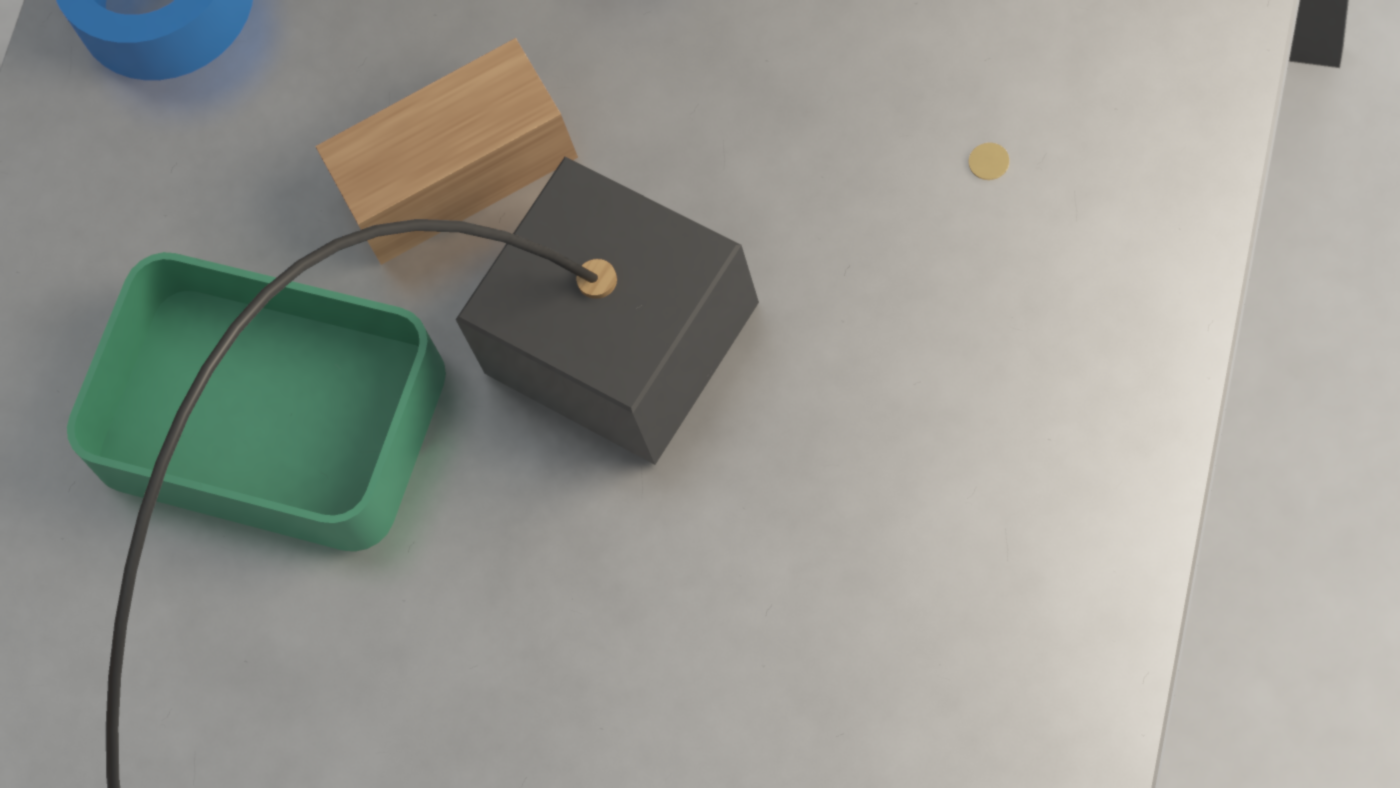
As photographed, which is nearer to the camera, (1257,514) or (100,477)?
(100,477)

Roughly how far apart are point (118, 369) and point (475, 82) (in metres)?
0.267

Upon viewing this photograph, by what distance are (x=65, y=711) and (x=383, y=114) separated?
1.270 feet

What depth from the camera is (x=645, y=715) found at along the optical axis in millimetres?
1654

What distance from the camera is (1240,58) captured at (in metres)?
1.754

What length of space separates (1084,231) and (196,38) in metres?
0.547

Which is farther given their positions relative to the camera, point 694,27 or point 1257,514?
point 1257,514

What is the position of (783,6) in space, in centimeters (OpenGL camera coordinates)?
(5.0, 23.2, -181.0)

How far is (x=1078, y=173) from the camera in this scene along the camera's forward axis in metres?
1.741

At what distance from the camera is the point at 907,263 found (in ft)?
5.692

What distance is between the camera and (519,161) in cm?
176.1

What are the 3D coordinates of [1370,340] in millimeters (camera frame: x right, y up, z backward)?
(545, 43, -2454)

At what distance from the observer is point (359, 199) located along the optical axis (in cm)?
173.7

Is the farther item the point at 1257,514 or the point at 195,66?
the point at 1257,514

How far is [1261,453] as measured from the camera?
7.973ft

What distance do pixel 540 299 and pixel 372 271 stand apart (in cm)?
15.7

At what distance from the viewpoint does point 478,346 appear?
169.6cm

